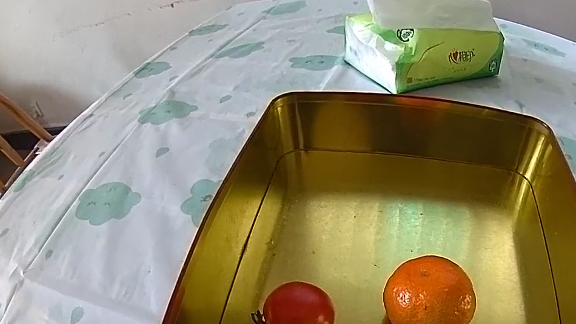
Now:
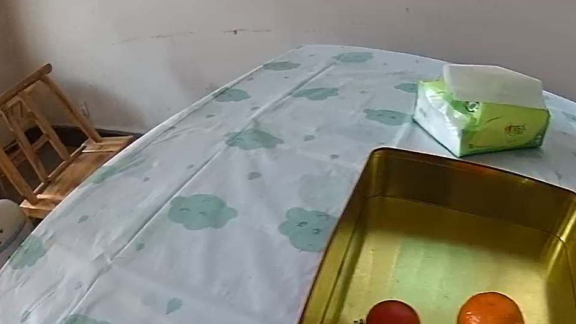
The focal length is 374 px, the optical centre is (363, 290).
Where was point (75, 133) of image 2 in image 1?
[26, 136]
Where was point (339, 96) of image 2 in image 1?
[264, 49]
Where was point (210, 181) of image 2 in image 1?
[118, 167]
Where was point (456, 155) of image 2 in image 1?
[392, 92]
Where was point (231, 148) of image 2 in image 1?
[143, 125]
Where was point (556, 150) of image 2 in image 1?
[517, 77]
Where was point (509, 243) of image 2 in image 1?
[459, 188]
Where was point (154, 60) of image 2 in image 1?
[97, 49]
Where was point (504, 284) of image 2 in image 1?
[454, 240]
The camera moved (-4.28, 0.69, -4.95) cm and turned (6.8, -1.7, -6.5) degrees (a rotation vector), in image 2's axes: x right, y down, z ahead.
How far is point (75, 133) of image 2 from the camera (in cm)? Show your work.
In image 1: (26, 136)
Lens distortion: too large to triangulate
Depth by eye: about 142.0 cm
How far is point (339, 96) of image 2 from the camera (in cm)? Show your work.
In image 1: (264, 49)
Lens distortion: too large to triangulate
Depth by eye: about 44.6 cm
